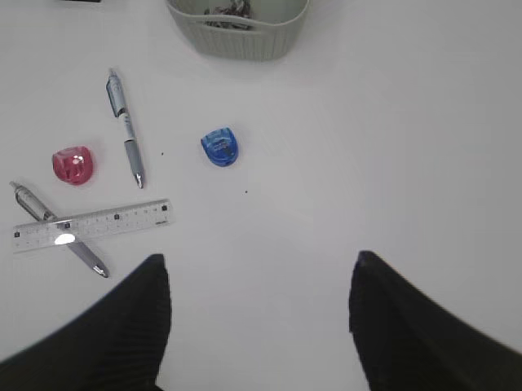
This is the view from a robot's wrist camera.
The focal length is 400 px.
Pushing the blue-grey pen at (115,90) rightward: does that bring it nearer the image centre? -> yes
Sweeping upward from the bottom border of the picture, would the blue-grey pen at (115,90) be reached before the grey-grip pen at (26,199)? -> no
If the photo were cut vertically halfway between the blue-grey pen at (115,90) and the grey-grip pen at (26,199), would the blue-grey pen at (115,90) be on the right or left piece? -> right
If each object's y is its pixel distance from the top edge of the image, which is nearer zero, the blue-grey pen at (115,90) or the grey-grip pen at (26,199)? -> the blue-grey pen
